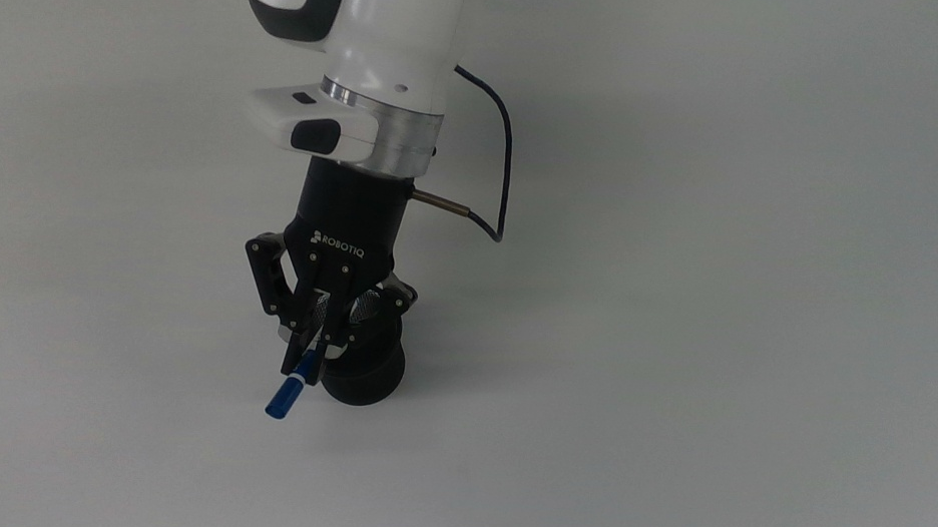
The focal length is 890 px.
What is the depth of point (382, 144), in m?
0.596
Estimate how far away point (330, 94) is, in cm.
59.4
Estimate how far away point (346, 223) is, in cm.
61.8
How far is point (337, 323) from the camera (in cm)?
66.4
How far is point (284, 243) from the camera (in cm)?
65.8
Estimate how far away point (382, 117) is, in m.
0.590
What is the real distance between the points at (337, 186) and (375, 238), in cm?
4.6
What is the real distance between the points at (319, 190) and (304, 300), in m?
0.089
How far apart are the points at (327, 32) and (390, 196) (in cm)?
11.8
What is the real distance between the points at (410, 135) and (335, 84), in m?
0.060
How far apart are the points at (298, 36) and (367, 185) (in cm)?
11.7
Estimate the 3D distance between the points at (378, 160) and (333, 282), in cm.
10.9
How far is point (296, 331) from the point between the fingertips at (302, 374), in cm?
3.8
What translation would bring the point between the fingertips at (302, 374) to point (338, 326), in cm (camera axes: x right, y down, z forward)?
3.3, -3.9, -2.8
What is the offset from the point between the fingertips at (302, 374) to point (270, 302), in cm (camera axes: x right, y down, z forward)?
-1.8, -5.7, -2.5
